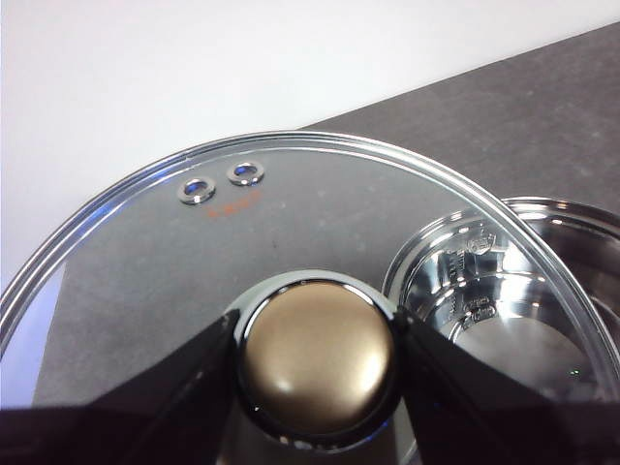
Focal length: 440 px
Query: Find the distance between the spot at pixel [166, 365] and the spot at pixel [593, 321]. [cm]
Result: ~14.8 cm.
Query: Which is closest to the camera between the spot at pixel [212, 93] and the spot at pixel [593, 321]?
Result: The spot at pixel [593, 321].
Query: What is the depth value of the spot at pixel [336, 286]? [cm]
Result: ~11.4 cm.
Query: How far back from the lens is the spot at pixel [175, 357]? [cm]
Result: ~9.8 cm.
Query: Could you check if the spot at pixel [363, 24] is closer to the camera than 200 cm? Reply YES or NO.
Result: YES.
